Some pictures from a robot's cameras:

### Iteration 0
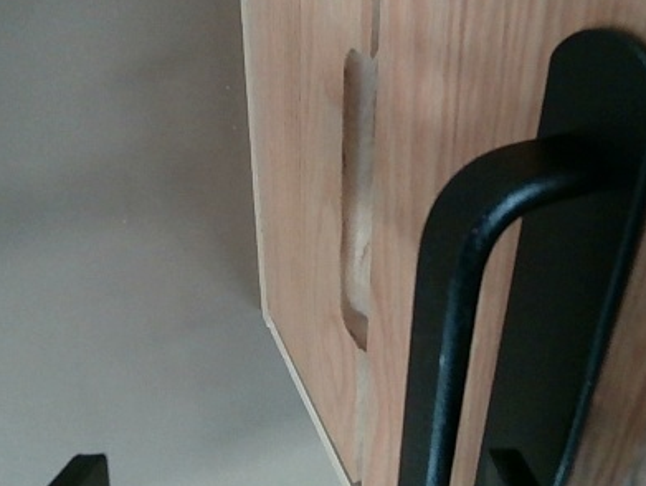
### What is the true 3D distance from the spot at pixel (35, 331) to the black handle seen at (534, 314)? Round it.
0.34m

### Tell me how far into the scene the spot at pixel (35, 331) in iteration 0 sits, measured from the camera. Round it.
0.39m


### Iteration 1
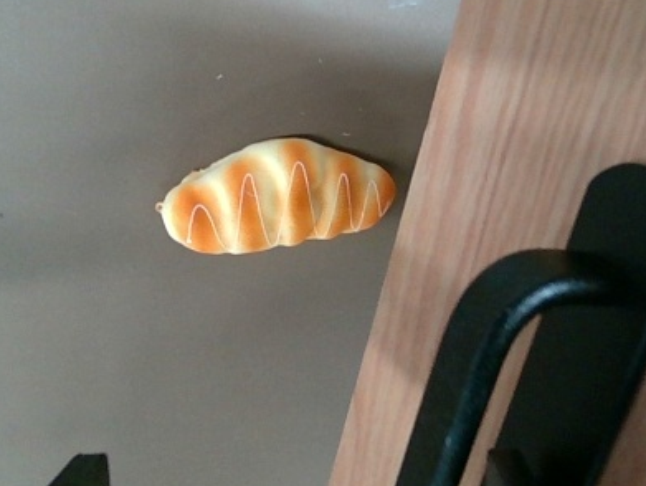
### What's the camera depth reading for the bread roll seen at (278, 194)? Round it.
0.35m

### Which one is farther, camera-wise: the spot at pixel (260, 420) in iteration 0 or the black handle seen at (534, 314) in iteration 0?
the spot at pixel (260, 420) in iteration 0

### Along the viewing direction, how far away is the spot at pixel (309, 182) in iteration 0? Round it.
0.29m

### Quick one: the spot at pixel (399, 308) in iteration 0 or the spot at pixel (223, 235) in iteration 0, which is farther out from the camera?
the spot at pixel (223, 235) in iteration 0

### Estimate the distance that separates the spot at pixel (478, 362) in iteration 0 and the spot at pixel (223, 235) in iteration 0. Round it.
0.26m

